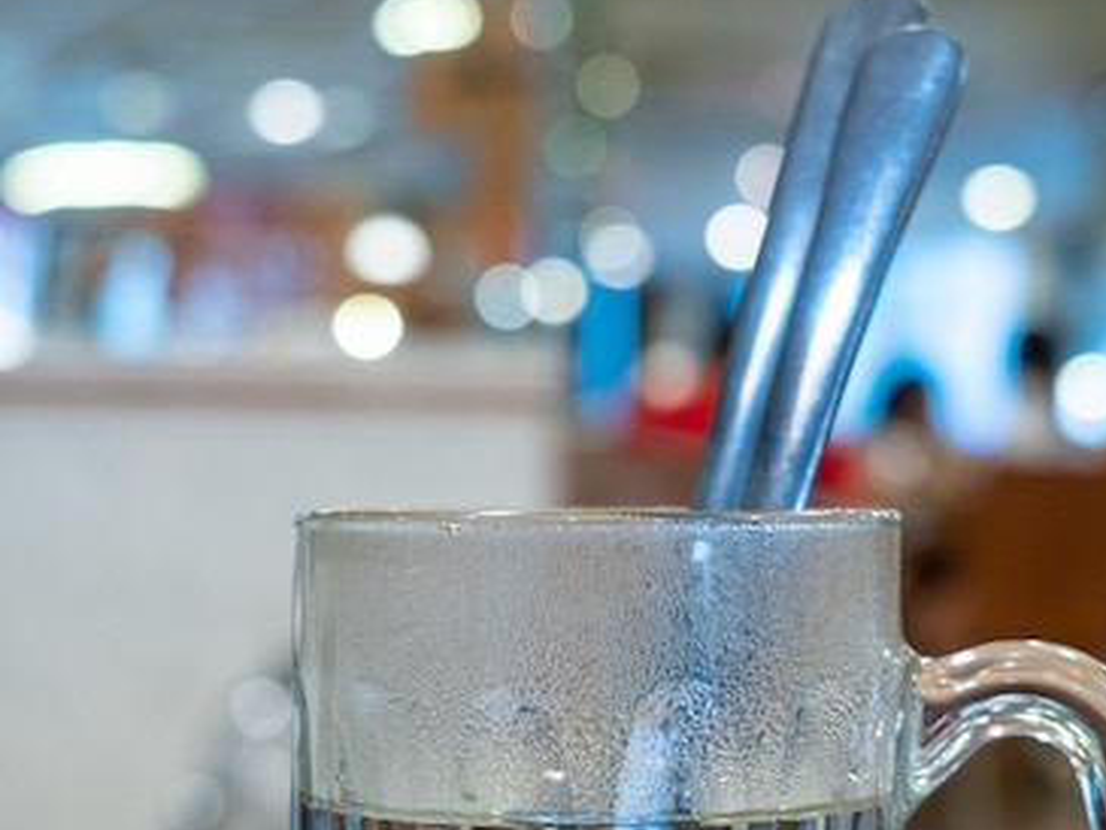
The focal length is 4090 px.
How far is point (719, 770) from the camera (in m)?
0.530
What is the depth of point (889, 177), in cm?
55.7
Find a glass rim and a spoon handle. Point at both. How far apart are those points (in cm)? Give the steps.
Glass rim: pixel (586, 519), depth ≈ 51.9 cm
Spoon handle: pixel (792, 237), depth ≈ 56.3 cm
Gap across the image ≈ 5.0 cm
Depth gap = 56.3 - 51.9 = 4.4 cm
Total distance = sqrt(gap across the image^2 + depth gap^2) = sqrt(5.0^2 + 4.4^2) = 6.7 cm
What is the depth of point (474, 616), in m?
0.525
